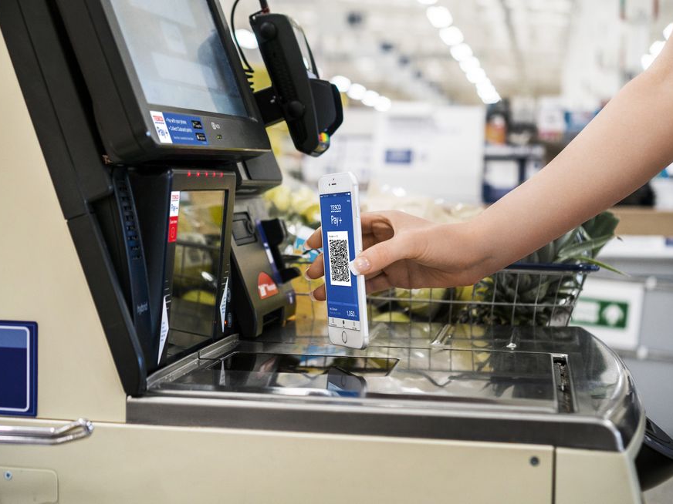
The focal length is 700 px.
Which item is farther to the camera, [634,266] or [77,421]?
[634,266]

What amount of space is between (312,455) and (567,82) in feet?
47.7

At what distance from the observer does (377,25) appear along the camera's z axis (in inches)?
471

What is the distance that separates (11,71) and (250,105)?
0.36 metres

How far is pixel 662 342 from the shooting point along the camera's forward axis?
11.7 ft

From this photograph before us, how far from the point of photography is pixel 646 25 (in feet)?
30.3

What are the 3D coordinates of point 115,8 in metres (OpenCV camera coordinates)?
(-0.26, -0.28, 0.80)

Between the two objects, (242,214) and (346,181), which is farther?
(242,214)

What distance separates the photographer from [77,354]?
822mm

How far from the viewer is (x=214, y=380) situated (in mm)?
856

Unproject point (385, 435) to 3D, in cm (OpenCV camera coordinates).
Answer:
(5, 20, 74)

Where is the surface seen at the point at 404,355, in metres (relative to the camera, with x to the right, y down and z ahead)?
(0.10, 0.15, 0.98)

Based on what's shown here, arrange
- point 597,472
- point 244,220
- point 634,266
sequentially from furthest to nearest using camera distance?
1. point 634,266
2. point 244,220
3. point 597,472

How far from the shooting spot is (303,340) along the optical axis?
1.10 m

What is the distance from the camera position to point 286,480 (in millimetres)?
766

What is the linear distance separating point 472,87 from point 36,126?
1867 centimetres

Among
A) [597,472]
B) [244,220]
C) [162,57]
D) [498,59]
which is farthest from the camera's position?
[498,59]

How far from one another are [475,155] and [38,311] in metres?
5.46

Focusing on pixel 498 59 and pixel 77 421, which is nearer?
pixel 77 421

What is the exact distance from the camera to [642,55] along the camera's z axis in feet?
28.6

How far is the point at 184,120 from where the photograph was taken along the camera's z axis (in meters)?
0.83

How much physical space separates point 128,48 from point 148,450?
459mm

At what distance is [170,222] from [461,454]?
16.9 inches
